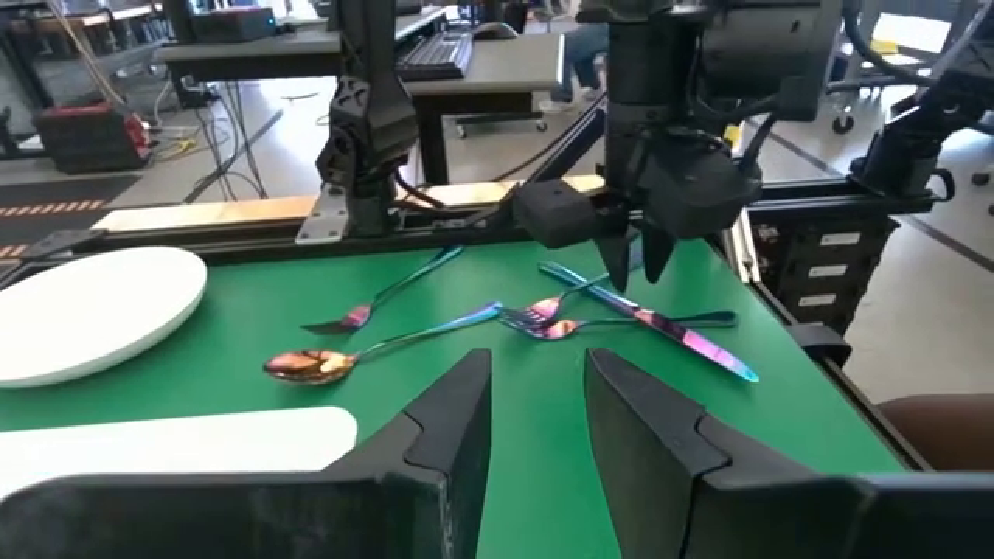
Which edge should a side-to-side scan start from, right or left, if the knife at pixel (681, 334) is meant to come ahead of the slim utensil at pixel (353, 320)?
A. right B. left
A.
If the slim utensil at pixel (353, 320)'s image x-coordinate (increasing rightward) were mistakenly reported using the knife at pixel (681, 334)'s, would the value be too small or too large?
A. too small B. too large
B.
